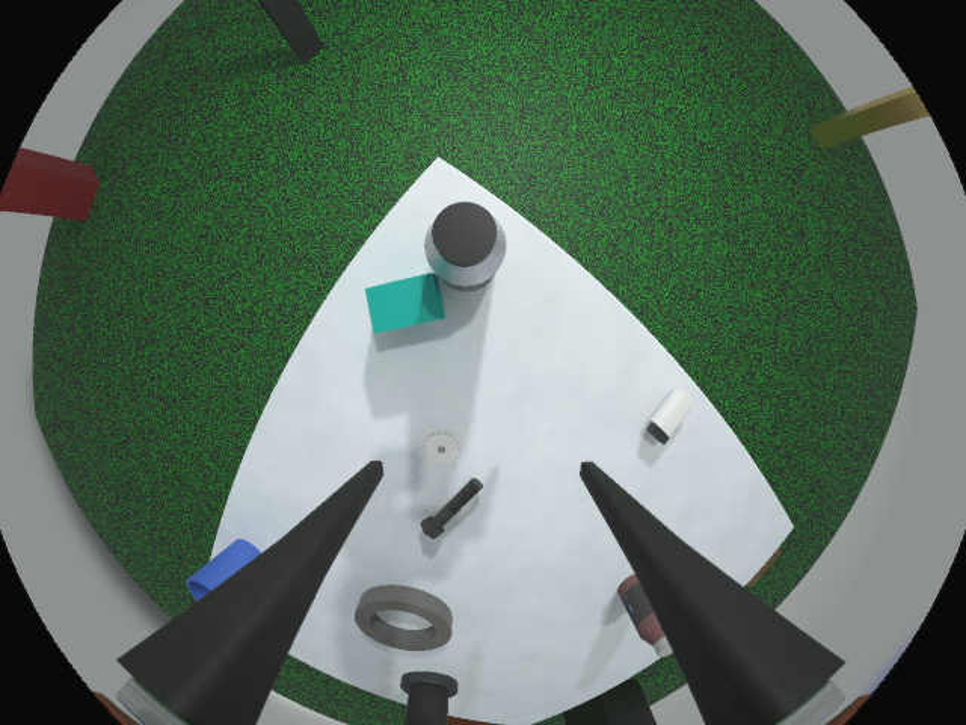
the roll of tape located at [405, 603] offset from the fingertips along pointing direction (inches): 4
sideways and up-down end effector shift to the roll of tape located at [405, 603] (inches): 3 to the left / 9 down
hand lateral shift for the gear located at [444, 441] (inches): 1 to the left
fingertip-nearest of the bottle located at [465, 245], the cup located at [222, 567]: bottle
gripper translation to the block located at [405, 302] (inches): 2 to the left / 3 up / 3 forward
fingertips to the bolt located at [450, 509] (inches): 6
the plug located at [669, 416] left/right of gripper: right
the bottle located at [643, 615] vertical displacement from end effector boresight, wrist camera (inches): 9 down
